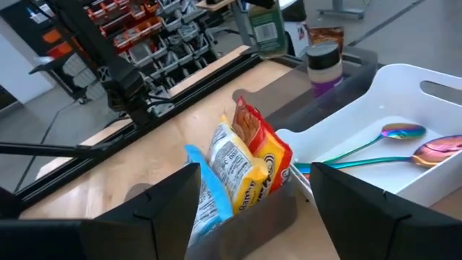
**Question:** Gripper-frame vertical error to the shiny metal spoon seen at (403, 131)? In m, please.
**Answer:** 0.05 m down.

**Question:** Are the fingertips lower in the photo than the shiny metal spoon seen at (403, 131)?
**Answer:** Yes.

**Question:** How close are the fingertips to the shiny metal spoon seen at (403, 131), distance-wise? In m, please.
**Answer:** About 0.27 m.

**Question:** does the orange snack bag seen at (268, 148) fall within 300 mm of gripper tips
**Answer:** Yes.

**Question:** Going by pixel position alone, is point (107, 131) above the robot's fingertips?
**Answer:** Yes.

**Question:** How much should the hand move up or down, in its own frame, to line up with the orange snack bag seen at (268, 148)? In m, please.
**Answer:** 0.04 m down.

